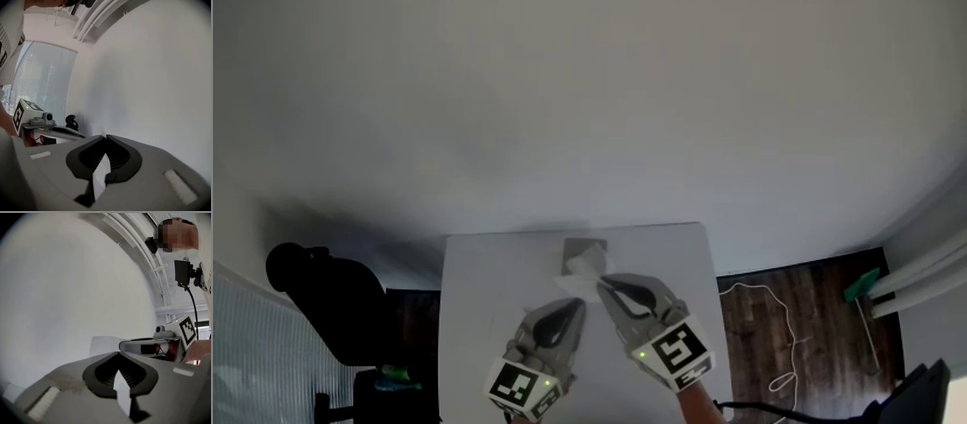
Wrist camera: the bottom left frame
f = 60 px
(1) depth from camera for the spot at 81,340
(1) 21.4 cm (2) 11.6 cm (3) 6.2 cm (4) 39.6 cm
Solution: (4)
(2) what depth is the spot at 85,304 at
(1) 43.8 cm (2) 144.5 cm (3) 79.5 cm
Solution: (1)
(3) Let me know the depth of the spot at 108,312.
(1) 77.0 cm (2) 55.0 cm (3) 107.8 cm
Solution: (2)
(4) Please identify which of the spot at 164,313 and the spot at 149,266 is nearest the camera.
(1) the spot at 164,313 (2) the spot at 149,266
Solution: (2)
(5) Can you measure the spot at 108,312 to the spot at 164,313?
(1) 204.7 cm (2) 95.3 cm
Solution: (1)
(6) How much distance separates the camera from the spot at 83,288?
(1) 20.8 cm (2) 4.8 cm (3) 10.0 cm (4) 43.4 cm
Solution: (4)
